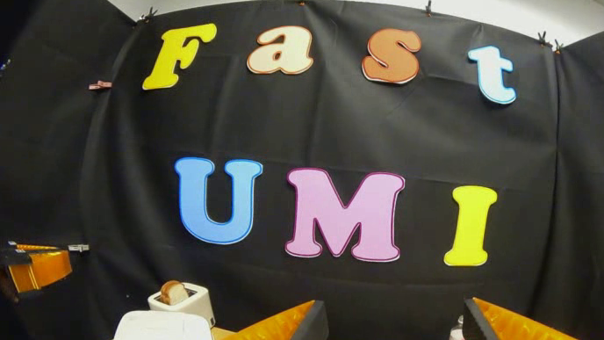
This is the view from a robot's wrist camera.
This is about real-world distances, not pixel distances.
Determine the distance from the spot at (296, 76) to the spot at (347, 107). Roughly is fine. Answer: ~0.22 metres
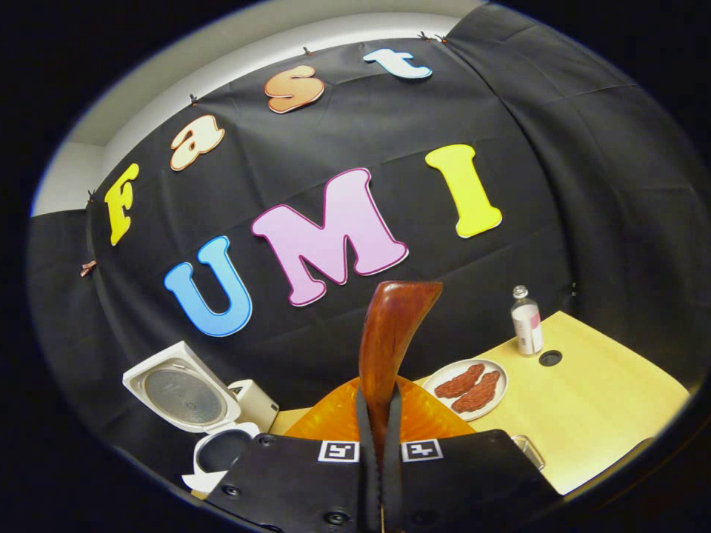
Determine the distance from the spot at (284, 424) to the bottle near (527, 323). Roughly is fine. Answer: ~0.73 metres
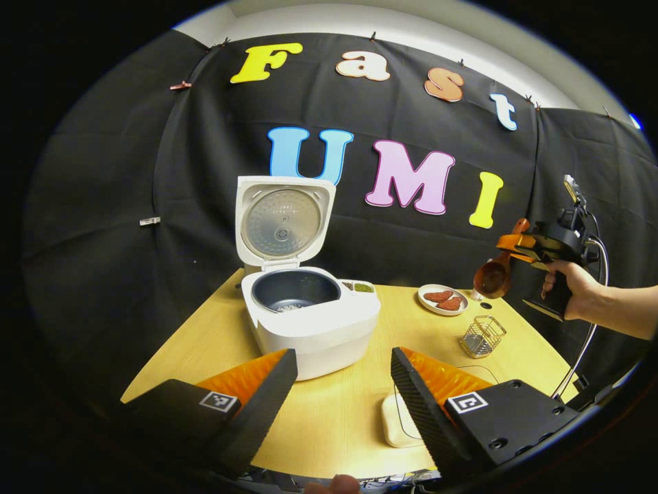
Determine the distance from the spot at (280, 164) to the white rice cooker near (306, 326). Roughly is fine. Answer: ~0.70 metres
